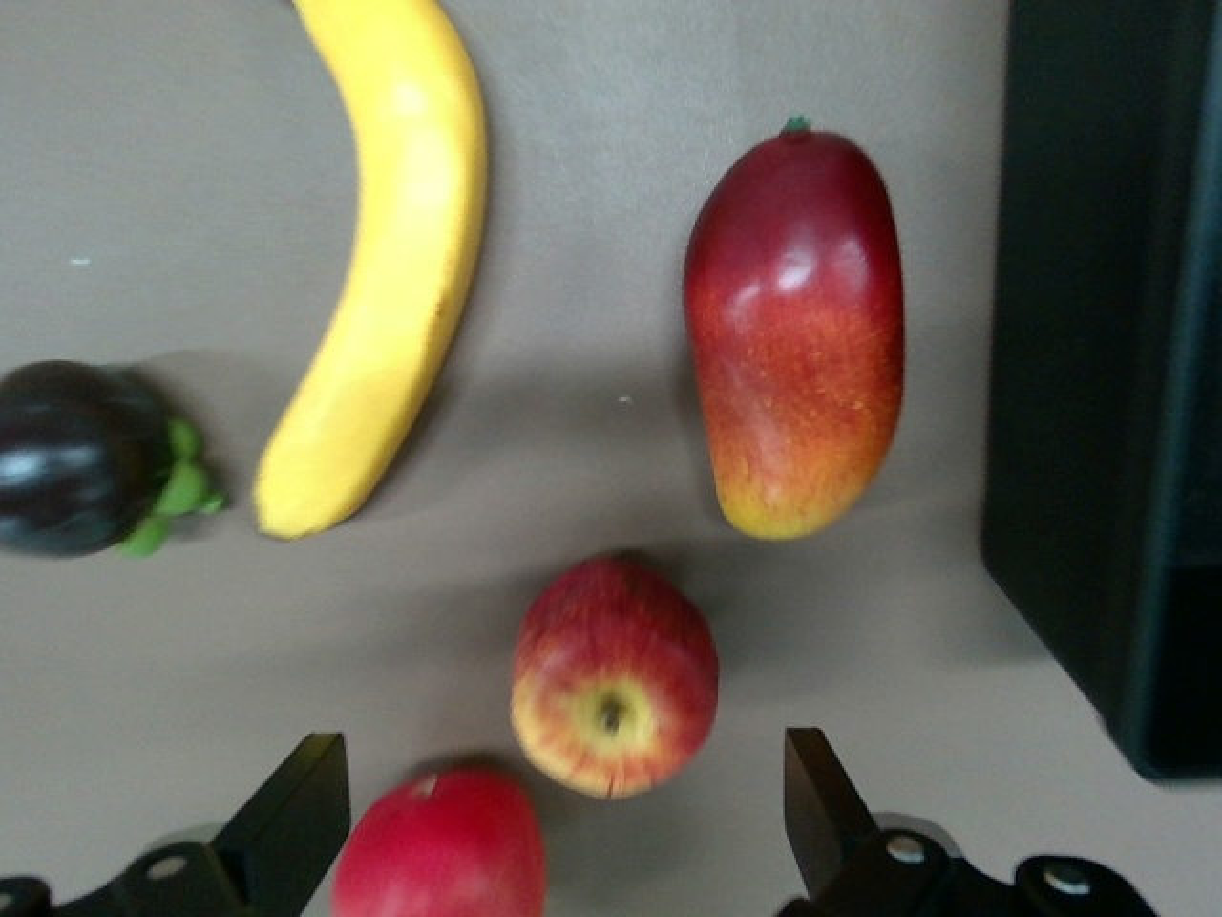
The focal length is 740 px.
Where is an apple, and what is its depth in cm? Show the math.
Position in the image: (615, 673)
Edge pixels: (606, 798), (624, 560)
Apparent size = √((624 - 606)² + (798 - 560)²) = 239 px
Physical size ≈ 7.7 cm
Distance from the camera = focal length × physical size / apparent size = 740 × 7.7 / 239 = 23.8 cm
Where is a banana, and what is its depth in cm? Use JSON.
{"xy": [382, 249], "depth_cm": 21.0}
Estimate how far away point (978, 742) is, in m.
0.296
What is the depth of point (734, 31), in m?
0.225
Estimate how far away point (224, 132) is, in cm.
23.5
